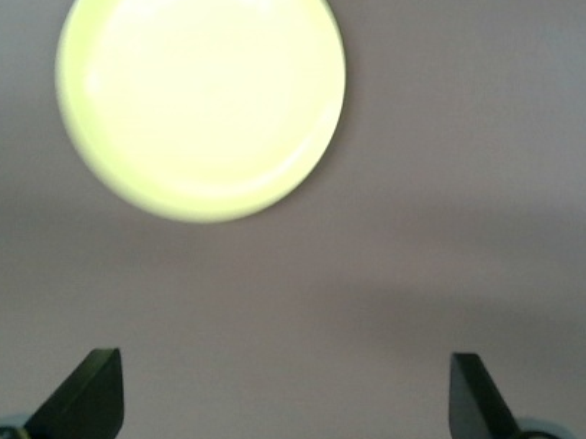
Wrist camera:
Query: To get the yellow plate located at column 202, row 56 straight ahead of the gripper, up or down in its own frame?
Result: up
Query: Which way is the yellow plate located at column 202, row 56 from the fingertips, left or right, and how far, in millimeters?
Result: left 71mm
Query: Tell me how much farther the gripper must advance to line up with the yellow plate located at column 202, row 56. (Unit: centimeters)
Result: 21.9cm
